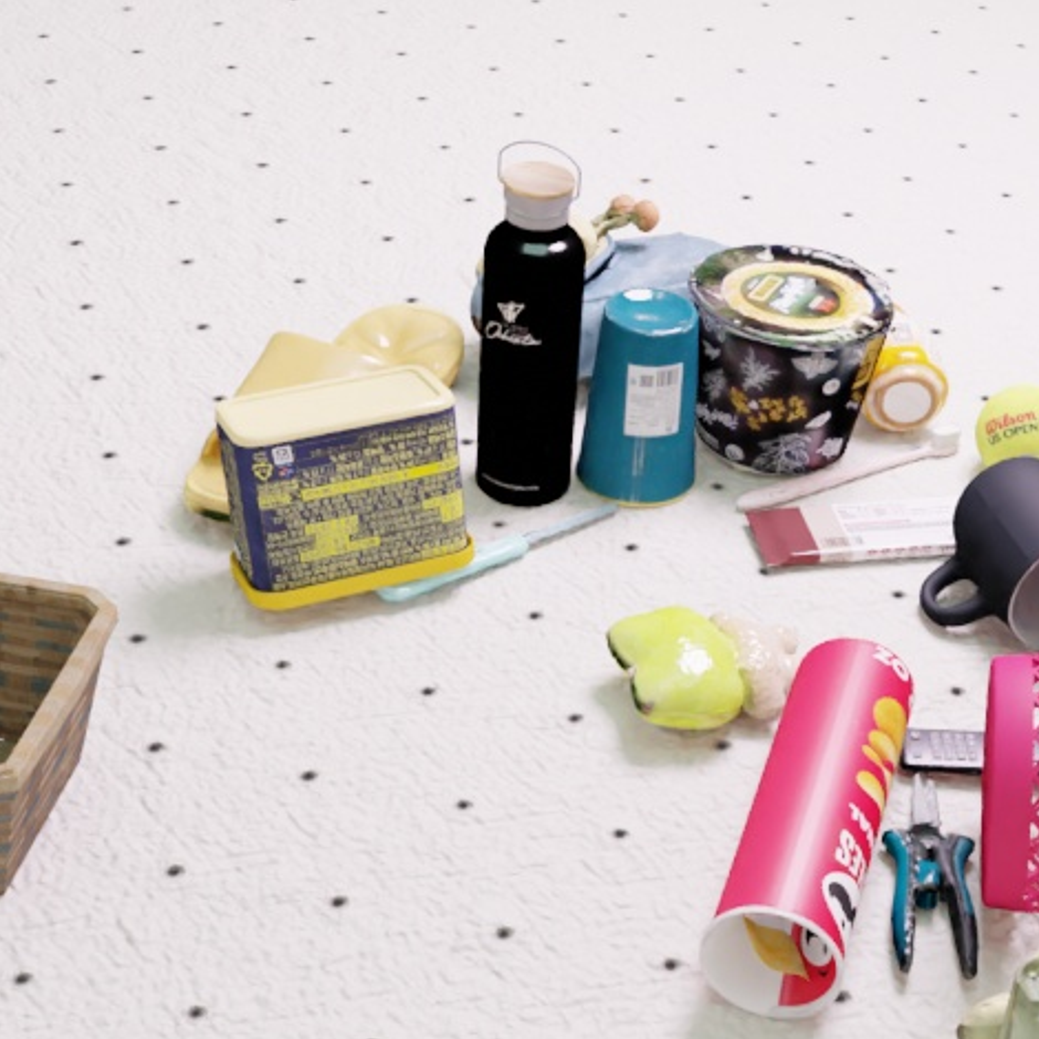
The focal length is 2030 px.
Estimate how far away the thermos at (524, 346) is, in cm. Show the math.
Edges: (542, 143), (512, 505)
Actual span parallel to the image plane ≈ 21.9 cm
Span in the image = √((542 - 512)² + (505 - 143)²) = 363 px
Distance = focal length · actual span / span in the image = 2030 · 21.9 / 363 = 122.5 cm
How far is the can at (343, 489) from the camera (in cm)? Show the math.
Edges: (230, 508), (460, 464)
Actual span parallel to the image plane ≈ 13.5 cm
Span in the image = √((460 - 230)² + (508 - 464)²) = 234 px
Distance = focal length · actual span / span in the image = 2030 · 13.5 / 234 = 117.1 cm
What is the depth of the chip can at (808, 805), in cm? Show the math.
Edges: (861, 638), (756, 1014)
Actual span parallel to the image plane ≈ 19.8 cm
Span in the image = √((861 - 756)² + (1014 - 638)²) = 390 px
Distance = focal length · actual span / span in the image = 2030 · 19.8 / 390 = 103.1 cm
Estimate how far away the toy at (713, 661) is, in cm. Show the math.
Edges: (608, 650), (797, 650)
Actual span parallel to the image plane ≈ 10.6 cm
Span in the image = 797 - 608 = 189 px
Distance = focal length · actual span / span in the image = 2030 · 10.6 / 189 = 113.9 cm
